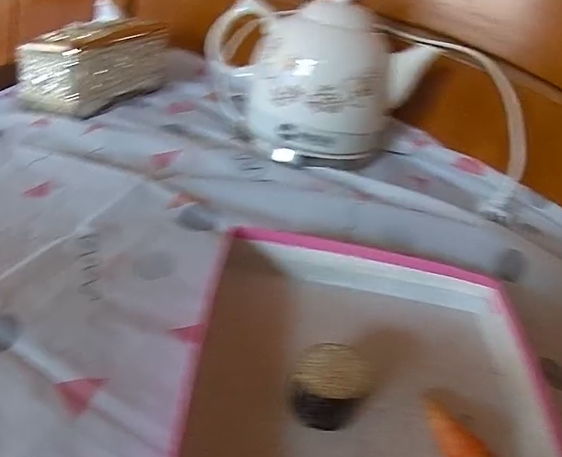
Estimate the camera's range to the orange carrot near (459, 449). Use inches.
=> 7.5 inches
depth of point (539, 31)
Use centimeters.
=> 44.6 centimeters
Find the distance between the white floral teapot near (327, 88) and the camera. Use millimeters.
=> 434 millimeters
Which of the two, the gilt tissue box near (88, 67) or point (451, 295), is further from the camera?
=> The gilt tissue box near (88, 67)
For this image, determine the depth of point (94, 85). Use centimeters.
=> 50.9 centimeters
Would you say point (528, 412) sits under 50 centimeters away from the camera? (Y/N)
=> Y
